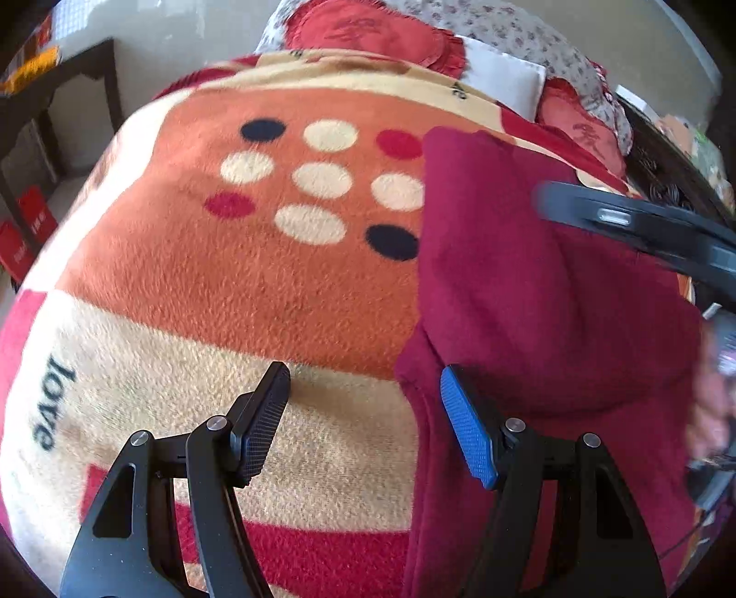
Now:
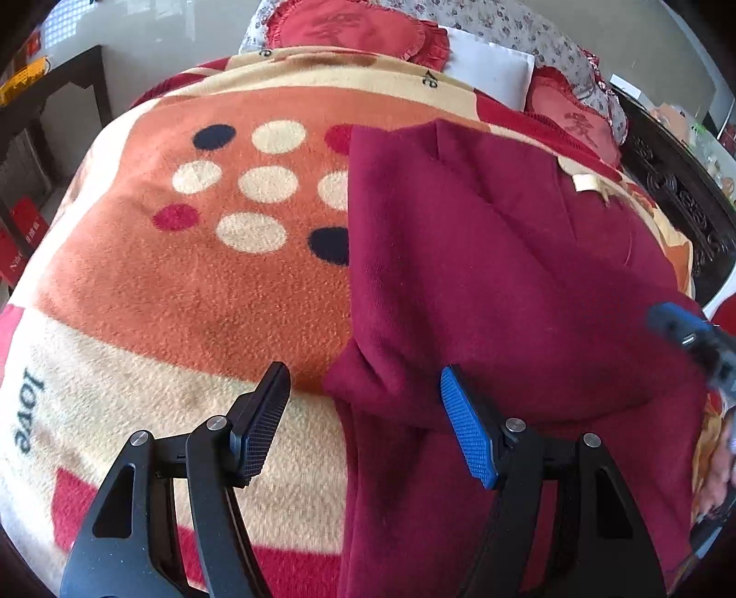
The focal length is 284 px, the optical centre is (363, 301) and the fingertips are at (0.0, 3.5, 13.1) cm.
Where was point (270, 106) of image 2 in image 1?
[316, 105]
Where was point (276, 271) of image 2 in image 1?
[340, 262]
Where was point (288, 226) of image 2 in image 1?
[346, 220]
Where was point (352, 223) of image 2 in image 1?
[427, 219]
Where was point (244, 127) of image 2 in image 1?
[294, 123]
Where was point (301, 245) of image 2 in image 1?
[361, 239]
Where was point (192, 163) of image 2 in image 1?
[242, 154]
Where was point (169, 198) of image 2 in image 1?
[220, 186]
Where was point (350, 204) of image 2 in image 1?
[426, 202]
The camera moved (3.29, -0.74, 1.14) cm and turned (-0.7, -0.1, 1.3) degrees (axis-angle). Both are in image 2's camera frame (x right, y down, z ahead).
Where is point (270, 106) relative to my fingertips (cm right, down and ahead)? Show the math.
Match in image 1: (316, 105)
Lens distortion: too large to triangulate
Depth by eye ~ 18.3 cm
Right of the camera ~ -7.7 cm
Down from the camera ~ -16.0 cm
From the fingertips = (right, down, depth) - fingertips = (-7.7, -16.0, 18.3) - (0.0, 3.5, 13.1) = (-7.7, -19.5, 5.2) cm
If I closed now, would that point be between the fingertips? no
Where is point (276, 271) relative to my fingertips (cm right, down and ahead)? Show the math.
Match in image 1: (340, 262)
Lens distortion: small
Without the rotation = (340, 262) rotated by (0.7, 0.1, -1.3) degrees = (340, 259)
Shift in x = 340 - 276 = 64 px
Pixels from centre = 340 - 363 = -23 px
Depth = (focal length * move right - pixels from centre * move ahead) / shift = (284 * 3.29 - (-23) * 1.14) / 64 = (934.36 - (-26.22)) / 64 = 960.58 / 64 = 15.0 cm
Right of the camera ~ -4.8 cm
Down from the camera ~ -1.6 cm
From the fingertips = (right, down, depth) - fingertips = (-4.8, -1.6, 15.0) - (0.0, 3.5, 13.1) = (-4.8, -5.1, 1.9) cm
If I closed now, would that point be between the fingertips? no
